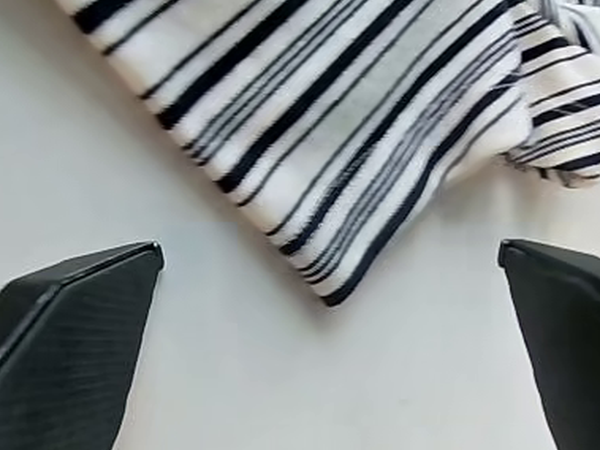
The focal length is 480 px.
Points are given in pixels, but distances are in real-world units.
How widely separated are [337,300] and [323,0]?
69 millimetres

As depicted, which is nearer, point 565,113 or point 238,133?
point 238,133

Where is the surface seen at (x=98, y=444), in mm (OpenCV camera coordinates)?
(-32, 35, 79)

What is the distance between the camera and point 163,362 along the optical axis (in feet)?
0.348

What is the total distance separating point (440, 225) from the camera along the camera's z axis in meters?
0.141

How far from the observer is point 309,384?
0.405ft

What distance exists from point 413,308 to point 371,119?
58 millimetres

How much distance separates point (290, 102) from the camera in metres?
0.105

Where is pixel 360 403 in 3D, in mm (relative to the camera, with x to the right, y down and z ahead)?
(17, 49, 132)

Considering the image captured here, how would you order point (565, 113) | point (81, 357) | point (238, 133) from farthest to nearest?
point (565, 113), point (238, 133), point (81, 357)

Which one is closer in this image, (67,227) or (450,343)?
(67,227)

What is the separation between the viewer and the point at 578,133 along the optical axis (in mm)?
144

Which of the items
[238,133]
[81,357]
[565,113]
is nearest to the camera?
[81,357]

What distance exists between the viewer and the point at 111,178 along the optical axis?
9.9cm

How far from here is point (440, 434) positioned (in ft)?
0.487

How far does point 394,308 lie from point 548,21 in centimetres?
10.6

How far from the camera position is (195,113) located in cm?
9.8

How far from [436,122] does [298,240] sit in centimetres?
4.7

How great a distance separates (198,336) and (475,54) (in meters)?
0.098

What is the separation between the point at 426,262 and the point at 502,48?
63 millimetres

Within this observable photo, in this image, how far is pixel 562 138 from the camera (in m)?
0.144

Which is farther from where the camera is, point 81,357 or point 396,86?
point 396,86

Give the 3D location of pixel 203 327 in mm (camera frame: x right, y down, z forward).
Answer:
(-21, 23, 109)
